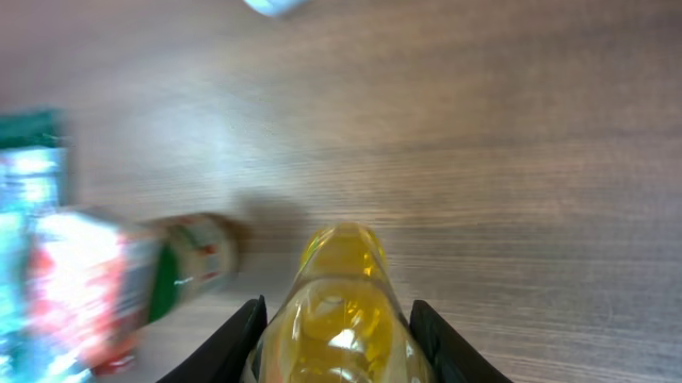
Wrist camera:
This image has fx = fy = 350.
* **the spot at 361,172 z-depth (mm):** 247
* **the spot at 88,248 or the spot at 196,202 nearer camera:** spot at 88,248
* **the spot at 116,259 vs the spot at 142,46 closest:** spot at 116,259
* **closer to camera (the spot at 179,162 vs the spot at 327,82):** spot at 327,82
* **the spot at 179,162 to the spot at 361,172 straight line (mm):** 158
